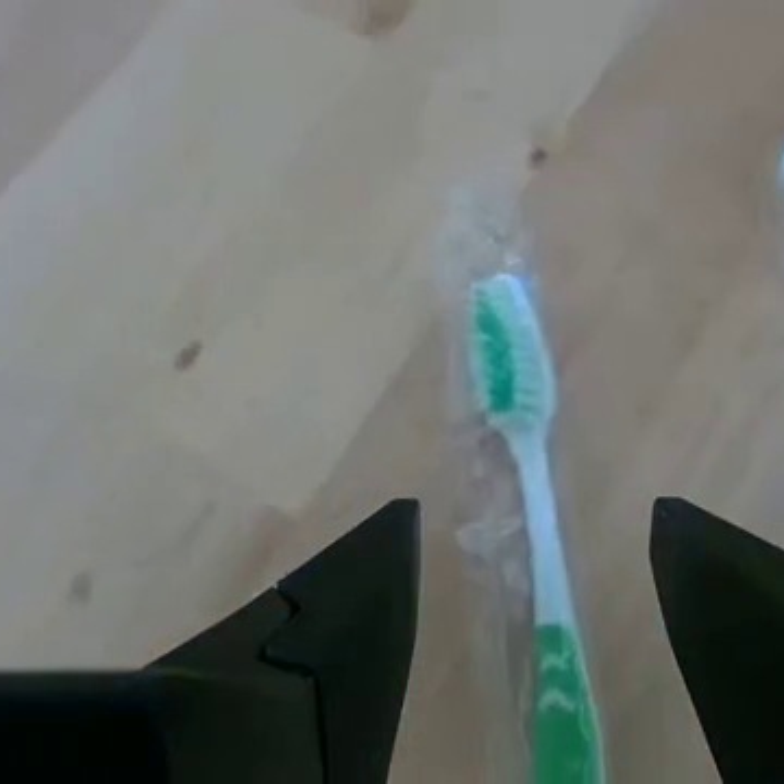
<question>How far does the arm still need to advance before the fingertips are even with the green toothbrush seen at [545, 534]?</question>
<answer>1.9 cm</answer>
